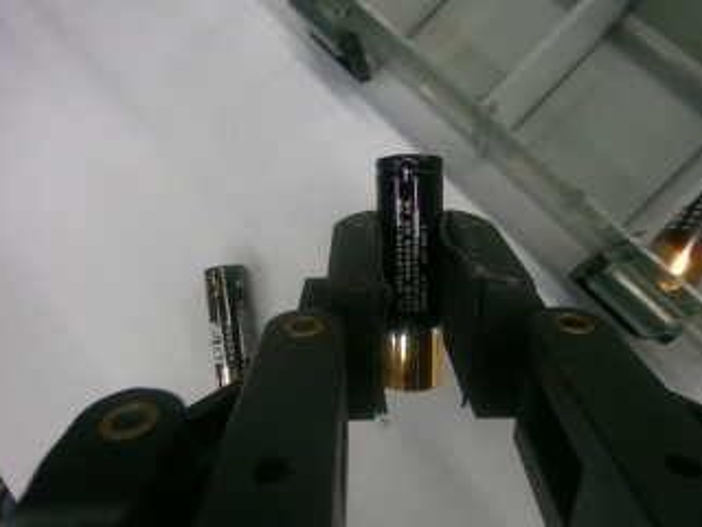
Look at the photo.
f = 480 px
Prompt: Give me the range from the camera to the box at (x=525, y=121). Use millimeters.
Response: Approx. 150 millimeters.

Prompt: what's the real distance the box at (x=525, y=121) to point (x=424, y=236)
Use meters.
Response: Approx. 0.083 meters.

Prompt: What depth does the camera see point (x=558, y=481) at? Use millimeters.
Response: Approx. 65 millimeters.

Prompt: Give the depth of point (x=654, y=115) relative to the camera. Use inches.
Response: Approx. 5.5 inches.

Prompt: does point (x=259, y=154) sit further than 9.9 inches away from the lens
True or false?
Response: False.

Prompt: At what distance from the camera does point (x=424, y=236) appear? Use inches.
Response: Approx. 3.6 inches.

